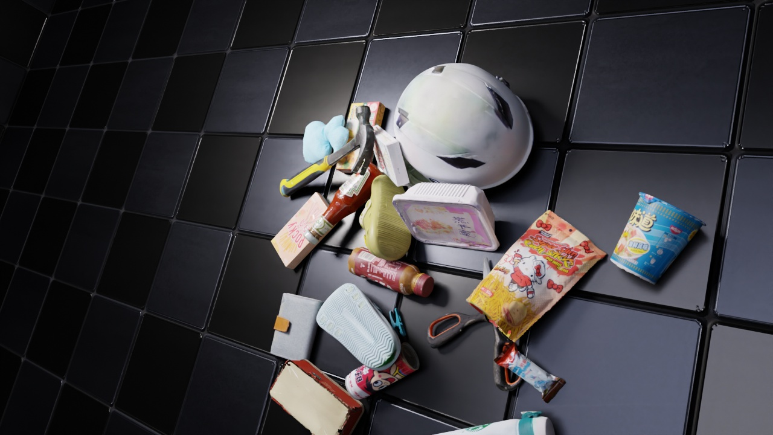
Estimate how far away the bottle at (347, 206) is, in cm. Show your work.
Edges: (305, 237), (379, 170)
Real size ~ 20.4 cm
Size in pixels = sqrt((379 - 305)**2 + (237 - 170)**2) = 100 px
Focal length ~ 550 px
Depth = focal length * real size / size in pixels = 550 * 20.4 / 100 = 112.2 cm
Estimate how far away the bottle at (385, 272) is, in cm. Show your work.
Edges: (348, 259), (433, 288)
Real size ~ 17.0 cm
Size in pixels = sqrt((433 - 348)**2 + (288 - 259)**2) = 90 px
Depth = focal length * real size / size in pixels = 550 * 17.0 / 90 = 103.9 cm
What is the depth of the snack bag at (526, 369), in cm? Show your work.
Edges: (502, 347), (558, 391)
Real size ~ 11.0 cm
Size in pixels = sqrt((558 - 502)**2 + (391 - 347)**2) = 71 px
Depth = focal length * real size / size in pixels = 550 * 11.0 / 71 = 85.2 cm
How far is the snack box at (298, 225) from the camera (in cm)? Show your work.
Edges: (328, 204), (279, 257)
Real size ~ 15.8 cm
Size in pixels = sqrt((328 - 279)**2 + (257 - 204)**2) = 72 px
Depth = focal length * real size / size in pixels = 550 * 15.8 / 72 = 120.7 cm
